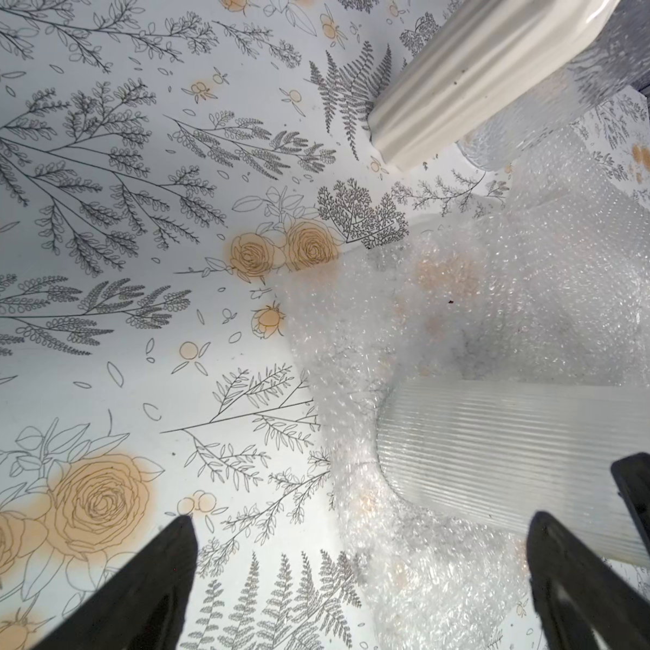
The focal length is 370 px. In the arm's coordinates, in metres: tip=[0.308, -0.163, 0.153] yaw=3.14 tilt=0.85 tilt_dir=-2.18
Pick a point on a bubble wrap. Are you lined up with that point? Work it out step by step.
Bubble wrap: at (393, 323)
Going straight down, the gripper lands at: (227, 461)
Offset right in the image: about 0.117 m
Offset up in the image: about 0.085 m
Image right, in the arm's axes = (cos(yaw), sin(yaw)) = (cos(3.14), sin(3.14)) = (-1.000, 0.002)
Image up, in the arm's axes = (-sin(yaw), cos(yaw)) = (-0.002, -1.000)
Move = offset right * image right + offset up * image up = 0.117 * (-1.000, 0.002) + 0.085 * (-0.002, -1.000) = (-0.117, -0.085) m
New position = tip + move = (0.308, -0.163) + (-0.117, -0.085) = (0.191, -0.248) m
Length of the move = sqrt((-0.117)^2 + (-0.085)^2) = 0.145 m
Lined up (within 0.02 m)? 0.145 >= 0.02, so no
